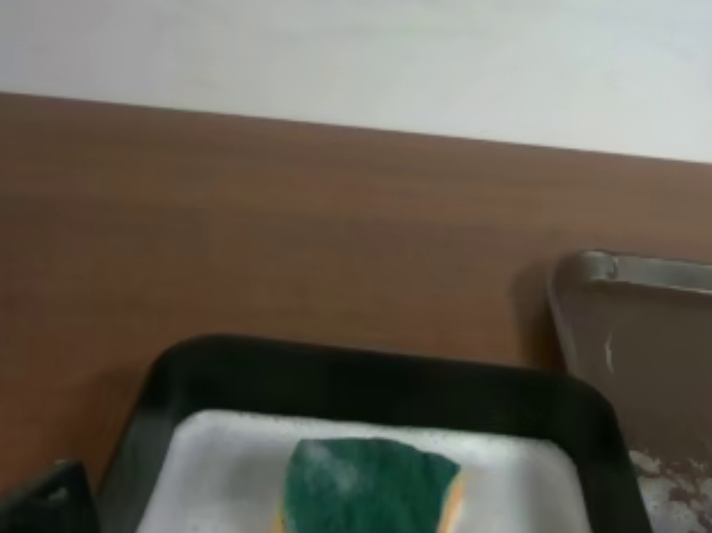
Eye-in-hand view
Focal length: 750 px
**Which of pixel x=175, y=156 and pixel x=699, y=458 is the camera farther from?**
Pixel x=175, y=156.

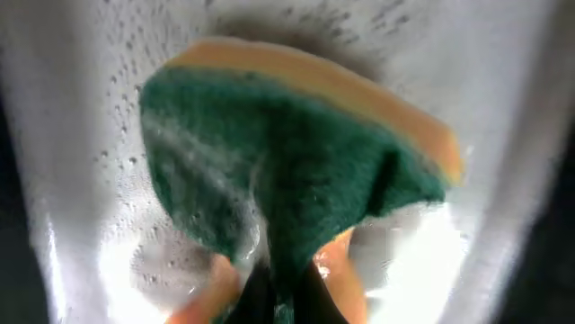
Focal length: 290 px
**Which of pixel x=519, y=201 and pixel x=229, y=31 is the camera farther from?**
Pixel x=519, y=201.

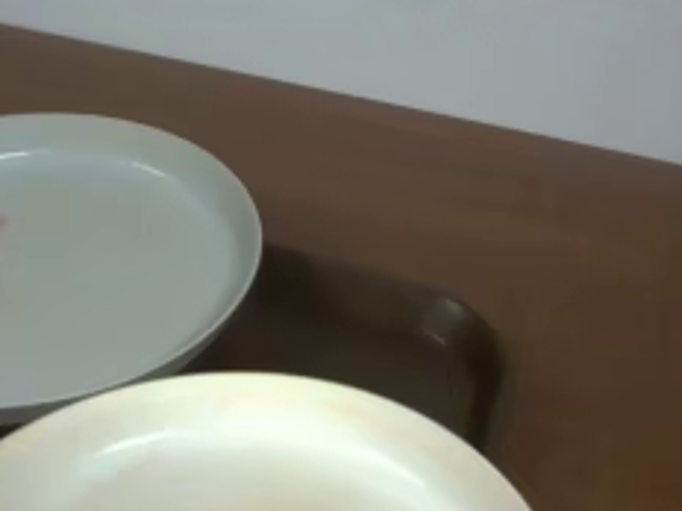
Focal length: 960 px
**Which of pixel x=624, y=42 and pixel x=204, y=400 is the camera farther from?**
Pixel x=624, y=42.

